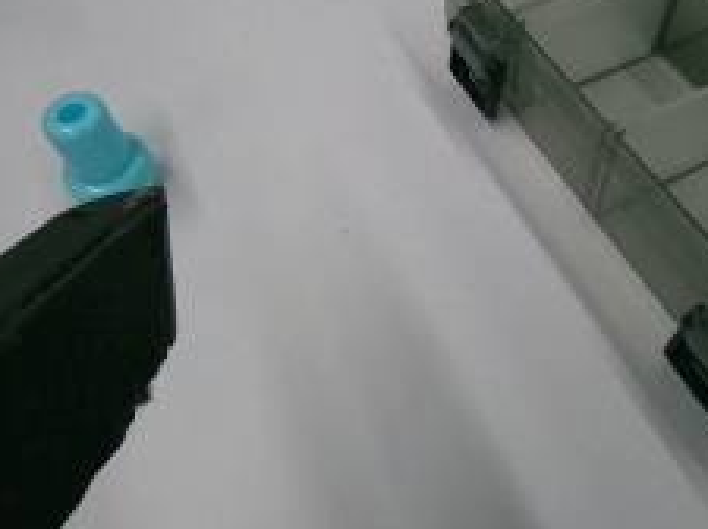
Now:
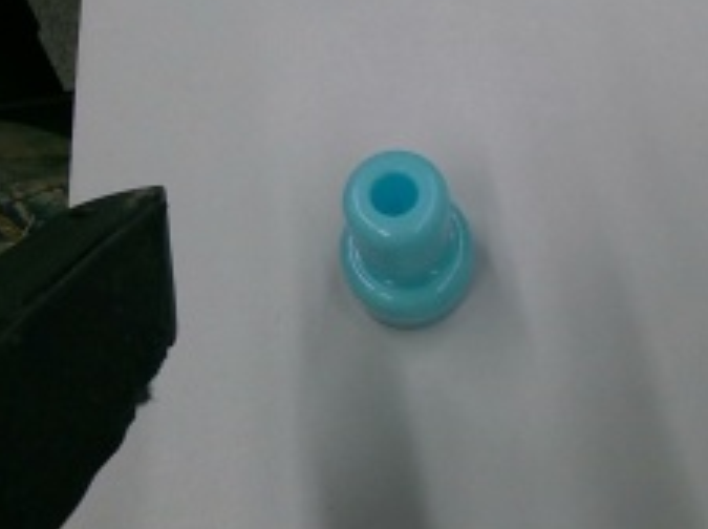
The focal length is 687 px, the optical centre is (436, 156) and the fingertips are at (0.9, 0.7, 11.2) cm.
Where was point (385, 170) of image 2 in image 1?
[66, 104]
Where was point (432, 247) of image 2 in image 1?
[108, 143]
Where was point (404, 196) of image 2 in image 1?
[77, 112]
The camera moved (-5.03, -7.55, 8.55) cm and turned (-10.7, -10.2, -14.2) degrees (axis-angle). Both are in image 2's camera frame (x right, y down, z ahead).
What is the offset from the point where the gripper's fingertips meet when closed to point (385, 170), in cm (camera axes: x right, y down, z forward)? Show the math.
Same point in image 1: (66, 104)
Lens distortion: small
Without the rotation = (66, 104) rotated by (10.7, 10.2, 14.2) degrees = (237, -92)
Shift in y = -92 − 170 = -262 px
Pixels from centre = -92 − 156 = -248 px
Depth = (focal length × move down − pixels from centre × move ahead) / shift = (687 × (-7.55) − (-248) × 8.55) / (-262) = (-5186.85 − (-2120.4)) / (-262) = -3066.45 / (-262) = 11.7 cm
Right of the camera = (x − centre x) × depth / focal length = (385 − 436) × 11.7 / 687 = -0.9 cm
Down from the camera = (y − centre y) × depth / focal length = (170 − 156) × 11.7 / 687 = 0.2 cm
Offset = (right, down, depth) − fingertips = (-0.9, 0.2, 11.7) − (0.9, 0.7, 11.2) = (-1.8, -0.5, 0.5) cm
Between the fingers? maybe
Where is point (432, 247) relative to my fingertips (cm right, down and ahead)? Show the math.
Same point in image 1: (108, 143)
Lens distortion: small
Without the rotation = (108, 143) rotated by (10.7, 10.2, 14.2) degrees = (267, -45)
Shift in y = -45 − 247 = -292 px
Pixels from centre = -45 − 156 = -201 px
Depth = (focal length × move down − pixels from centre × move ahead) / shift = (687 × (-7.55) − (-201) × 8.55) / (-292) = (-5186.85 − (-1718.55)) / (-292) = -3468.3 / (-292) = 11.9 cm
Right of the camera = (x − centre x) × depth / focal length = (432 − 436) × 11.9 / 687 = -0.1 cm
Down from the camera = (y − centre y) × depth / focal length = (247 − 156) × 11.9 / 687 = 1.6 cm
Offset = (right, down, depth) − fingertips = (-0.1, 1.6, 11.9) − (0.9, 0.7, 11.2) = (-1.0, 0.9, 0.7) cm
Between the fingers? maybe
